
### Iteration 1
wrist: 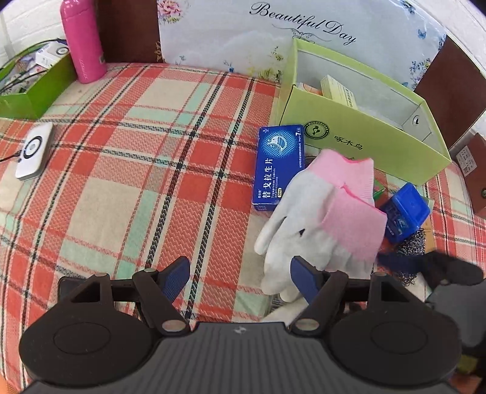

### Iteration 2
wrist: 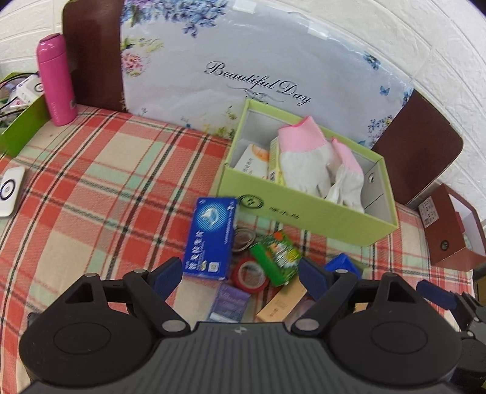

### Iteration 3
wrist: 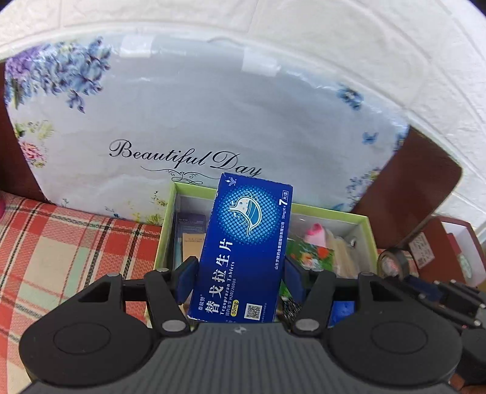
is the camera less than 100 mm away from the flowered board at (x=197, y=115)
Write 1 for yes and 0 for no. 0
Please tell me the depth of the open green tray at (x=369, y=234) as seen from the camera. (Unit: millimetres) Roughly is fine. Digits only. 287
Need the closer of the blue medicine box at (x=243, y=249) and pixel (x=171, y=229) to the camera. blue medicine box at (x=243, y=249)
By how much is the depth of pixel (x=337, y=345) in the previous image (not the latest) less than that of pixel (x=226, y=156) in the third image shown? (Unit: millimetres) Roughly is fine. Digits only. 186
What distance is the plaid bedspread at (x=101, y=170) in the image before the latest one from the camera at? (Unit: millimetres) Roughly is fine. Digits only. 310
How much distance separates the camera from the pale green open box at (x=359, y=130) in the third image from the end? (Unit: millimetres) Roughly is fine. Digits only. 246
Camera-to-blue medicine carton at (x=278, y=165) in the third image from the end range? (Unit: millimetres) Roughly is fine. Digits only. 247
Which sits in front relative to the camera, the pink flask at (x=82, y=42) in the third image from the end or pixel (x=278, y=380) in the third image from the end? pixel (x=278, y=380) in the third image from the end
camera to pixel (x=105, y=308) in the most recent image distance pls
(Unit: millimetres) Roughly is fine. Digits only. 62
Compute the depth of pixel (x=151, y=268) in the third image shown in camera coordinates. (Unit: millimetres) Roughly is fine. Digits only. 275
